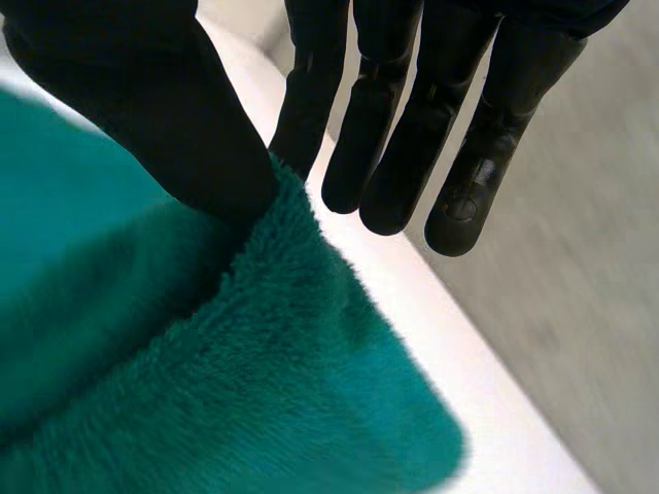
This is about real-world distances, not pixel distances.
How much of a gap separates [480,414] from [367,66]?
45.0cm

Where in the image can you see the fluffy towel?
(207, 391)

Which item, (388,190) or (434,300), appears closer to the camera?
(388,190)

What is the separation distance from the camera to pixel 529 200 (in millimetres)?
569

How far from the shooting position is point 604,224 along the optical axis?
1.692 ft

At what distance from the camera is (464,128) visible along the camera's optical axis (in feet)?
2.047

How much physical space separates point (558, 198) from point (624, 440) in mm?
313

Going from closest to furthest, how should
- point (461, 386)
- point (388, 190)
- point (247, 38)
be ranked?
point (388, 190) → point (461, 386) → point (247, 38)

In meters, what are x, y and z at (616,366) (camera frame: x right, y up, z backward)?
(0.363, -0.154, -0.502)

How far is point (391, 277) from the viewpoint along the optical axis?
1.773 feet

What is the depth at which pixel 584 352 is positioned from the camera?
20.54 inches

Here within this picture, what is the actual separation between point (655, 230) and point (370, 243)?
34.7 cm

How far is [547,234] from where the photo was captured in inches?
21.80

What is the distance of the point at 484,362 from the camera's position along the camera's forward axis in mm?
546

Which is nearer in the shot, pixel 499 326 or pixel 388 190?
pixel 388 190

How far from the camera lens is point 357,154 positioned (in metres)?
0.140

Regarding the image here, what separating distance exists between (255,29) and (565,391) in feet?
2.756

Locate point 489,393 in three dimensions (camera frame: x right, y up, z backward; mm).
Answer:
(205, -188, -506)
